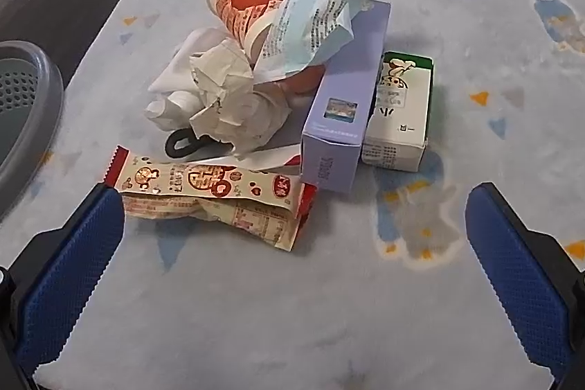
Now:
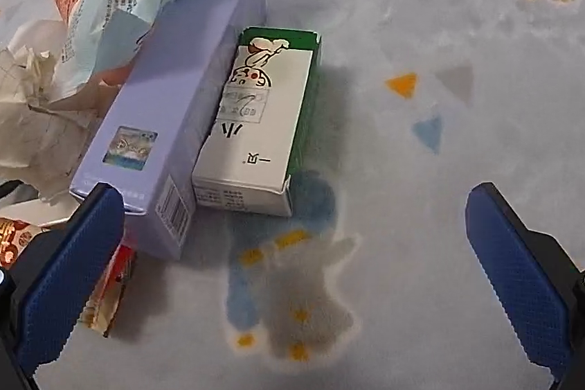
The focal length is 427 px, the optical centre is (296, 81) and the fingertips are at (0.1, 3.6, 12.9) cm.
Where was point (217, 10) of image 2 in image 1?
[373, 36]
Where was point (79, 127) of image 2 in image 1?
[270, 103]
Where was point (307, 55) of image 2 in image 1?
[427, 71]
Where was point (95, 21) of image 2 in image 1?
[304, 32]
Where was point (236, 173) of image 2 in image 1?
[394, 136]
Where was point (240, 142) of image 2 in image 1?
[393, 119]
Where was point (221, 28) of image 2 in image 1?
[380, 48]
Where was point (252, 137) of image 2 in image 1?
[400, 116]
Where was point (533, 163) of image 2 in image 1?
[564, 149]
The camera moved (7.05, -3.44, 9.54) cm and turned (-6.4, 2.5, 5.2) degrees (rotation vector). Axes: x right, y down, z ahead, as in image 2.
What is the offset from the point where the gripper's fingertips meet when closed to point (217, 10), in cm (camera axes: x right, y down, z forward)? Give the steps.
Same point in image 1: (373, 36)
Lens distortion: small
Corrected for the turn = (373, 36) rotated by (6.4, -2.5, -5.2) degrees = (349, -19)
Shift in x = 349 − 217 = 132 px
Pixels from centre = 349 − 296 = 53 px
Depth = (focal length × move right − pixels from centre × move ahead) / shift = (427 × 7.05 − 53 × 9.54) / 132 = (3010.35 − 505.62) / 132 = 2504.73 / 132 = 19.0 cm
Right of the camera = (x − centre x) × depth / focal length = (217 − 296) × 19.0 / 427 = -3.5 cm
Down from the camera = (y − centre y) × depth / focal length = (10 − 81) × 19.0 / 427 = -3.2 cm
From the fingertips = (right, down, depth) − fingertips = (-3.5, -3.2, 19.0) − (0.1, 3.6, 12.9) = (-3.6, -6.8, 6.1) cm
If I closed now, would that point be between the fingertips? no
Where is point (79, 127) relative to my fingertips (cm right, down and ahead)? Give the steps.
Same point in image 1: (270, 103)
Lens distortion: too large to triangulate
Depth ≈ 17.6 cm
Right of the camera ≈ -9.9 cm
Down from the camera ≈ 2.1 cm
From the fingertips = (right, down, depth) − fingertips = (-9.9, 2.1, 17.6) − (0.1, 3.6, 12.9) = (-10.0, -1.5, 4.7) cm
If I closed now, would that point be between the fingertips? no
